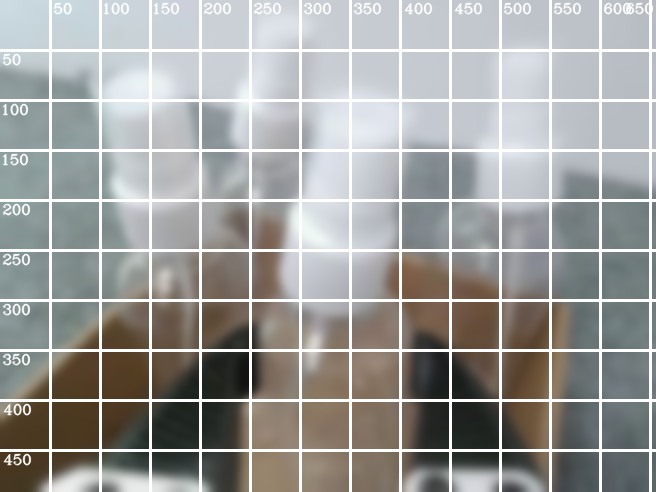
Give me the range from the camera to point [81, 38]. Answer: About 408 mm.
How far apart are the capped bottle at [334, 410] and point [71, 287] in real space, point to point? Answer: The distance is about 204 mm.
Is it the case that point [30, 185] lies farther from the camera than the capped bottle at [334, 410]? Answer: yes
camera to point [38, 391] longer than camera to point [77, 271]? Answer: no
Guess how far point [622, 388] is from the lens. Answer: 214 mm, roughly.
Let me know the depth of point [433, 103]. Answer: Depth: 345 mm.
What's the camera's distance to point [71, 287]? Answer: Approximately 255 mm.
